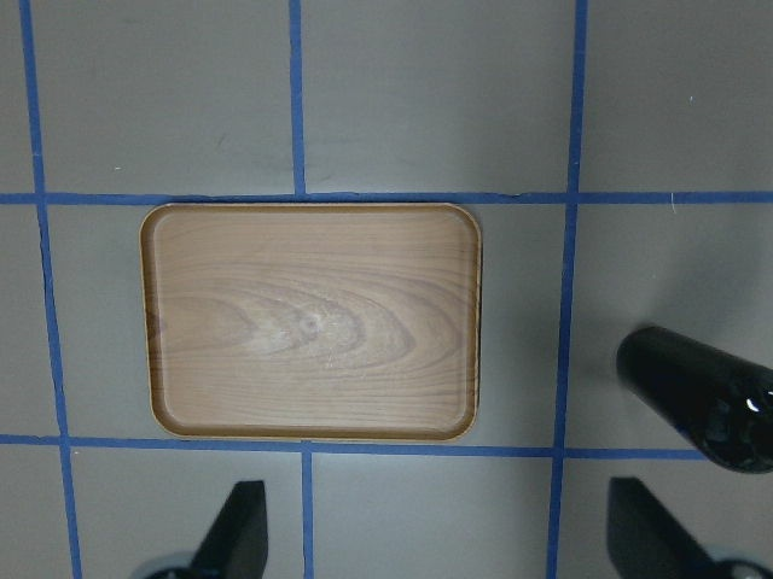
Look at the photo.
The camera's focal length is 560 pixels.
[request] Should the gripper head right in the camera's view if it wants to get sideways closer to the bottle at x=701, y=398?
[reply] yes
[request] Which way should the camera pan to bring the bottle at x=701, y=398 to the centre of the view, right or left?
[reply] right
